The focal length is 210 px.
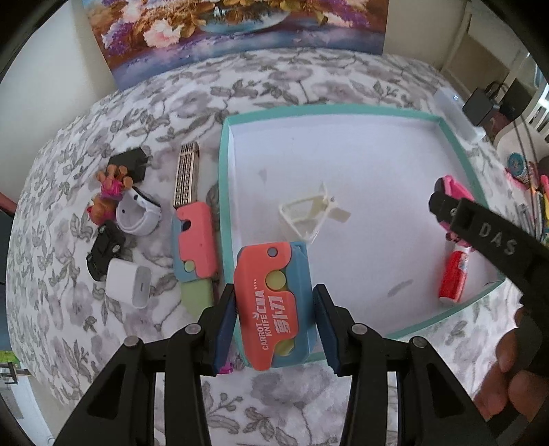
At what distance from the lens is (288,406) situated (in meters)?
0.141

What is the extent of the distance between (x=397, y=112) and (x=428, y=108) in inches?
4.83

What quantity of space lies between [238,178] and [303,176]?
6.4cm

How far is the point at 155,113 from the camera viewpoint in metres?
0.254

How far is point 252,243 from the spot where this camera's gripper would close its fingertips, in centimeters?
6.3

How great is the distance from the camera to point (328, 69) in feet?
0.845

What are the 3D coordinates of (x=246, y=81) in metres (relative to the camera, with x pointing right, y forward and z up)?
(-0.042, 0.257, 0.236)

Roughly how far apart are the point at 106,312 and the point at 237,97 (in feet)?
1.059

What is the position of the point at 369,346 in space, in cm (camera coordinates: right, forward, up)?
(3.5, 6.3, -4.0)

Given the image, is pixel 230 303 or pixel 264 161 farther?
pixel 264 161

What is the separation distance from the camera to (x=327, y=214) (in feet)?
0.608

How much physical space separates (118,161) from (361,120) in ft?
0.992

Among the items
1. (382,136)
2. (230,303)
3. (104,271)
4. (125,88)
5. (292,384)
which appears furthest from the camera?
(125,88)

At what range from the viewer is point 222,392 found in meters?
0.148

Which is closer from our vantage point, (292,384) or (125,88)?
(292,384)

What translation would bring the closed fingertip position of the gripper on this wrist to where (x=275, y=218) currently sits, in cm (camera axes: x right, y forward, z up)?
(0.2, 5.8, 5.0)

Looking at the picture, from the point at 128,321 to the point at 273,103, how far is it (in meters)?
0.311

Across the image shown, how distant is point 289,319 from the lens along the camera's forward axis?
3.96 inches

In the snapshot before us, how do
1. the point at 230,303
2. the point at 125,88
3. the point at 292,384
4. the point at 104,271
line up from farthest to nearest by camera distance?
1. the point at 125,88
2. the point at 104,271
3. the point at 292,384
4. the point at 230,303

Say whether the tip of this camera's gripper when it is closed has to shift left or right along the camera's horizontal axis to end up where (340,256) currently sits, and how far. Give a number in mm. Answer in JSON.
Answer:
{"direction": "right", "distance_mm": 58}

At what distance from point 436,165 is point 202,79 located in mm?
377

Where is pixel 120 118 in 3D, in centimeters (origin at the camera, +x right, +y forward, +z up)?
(-28.4, 26.8, 21.9)

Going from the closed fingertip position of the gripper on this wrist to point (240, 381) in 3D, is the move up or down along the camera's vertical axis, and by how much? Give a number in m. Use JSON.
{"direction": "down", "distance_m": 0.093}

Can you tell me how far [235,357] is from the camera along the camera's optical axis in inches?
6.23

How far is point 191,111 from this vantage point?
0.243m

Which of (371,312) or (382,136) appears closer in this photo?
(371,312)

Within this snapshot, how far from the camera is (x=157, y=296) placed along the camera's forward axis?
0.582 feet
